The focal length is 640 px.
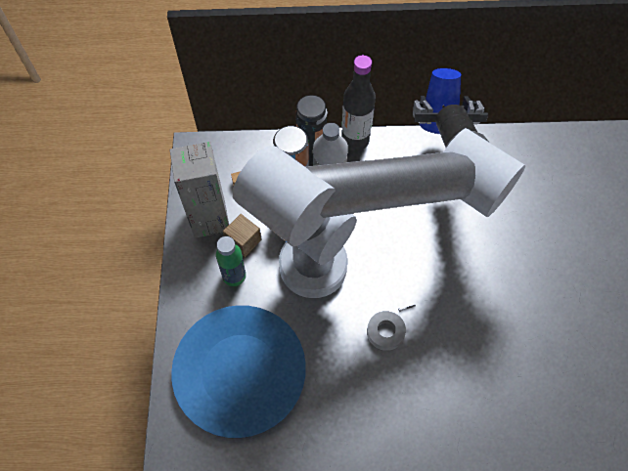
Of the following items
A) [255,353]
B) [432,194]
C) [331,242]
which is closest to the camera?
[432,194]

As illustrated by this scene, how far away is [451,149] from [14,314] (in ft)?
4.781

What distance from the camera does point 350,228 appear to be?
3.407 ft

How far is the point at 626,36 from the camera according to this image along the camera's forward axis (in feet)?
4.762

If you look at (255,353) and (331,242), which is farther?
(255,353)

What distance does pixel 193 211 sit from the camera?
1.141 metres

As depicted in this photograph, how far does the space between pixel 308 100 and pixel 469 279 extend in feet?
1.494

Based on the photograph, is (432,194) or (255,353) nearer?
(432,194)

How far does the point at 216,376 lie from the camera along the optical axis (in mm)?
1100

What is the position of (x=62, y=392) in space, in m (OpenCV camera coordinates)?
(-0.700, 0.437, 1.757)

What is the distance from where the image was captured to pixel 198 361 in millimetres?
1109

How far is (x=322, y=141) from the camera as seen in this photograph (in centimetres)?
114.9

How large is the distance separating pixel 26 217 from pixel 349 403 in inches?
54.72

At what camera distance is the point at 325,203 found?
866 mm

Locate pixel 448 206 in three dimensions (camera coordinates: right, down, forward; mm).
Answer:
(263, -57, 1261)

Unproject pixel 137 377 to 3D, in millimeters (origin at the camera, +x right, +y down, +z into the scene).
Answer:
(-495, 399, 1776)

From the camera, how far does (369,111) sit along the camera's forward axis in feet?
3.994

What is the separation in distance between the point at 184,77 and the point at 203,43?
0.128 meters

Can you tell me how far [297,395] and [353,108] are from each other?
0.533 meters

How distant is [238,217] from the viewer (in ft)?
3.913

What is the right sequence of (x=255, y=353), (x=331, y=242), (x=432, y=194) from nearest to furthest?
1. (x=432, y=194)
2. (x=331, y=242)
3. (x=255, y=353)
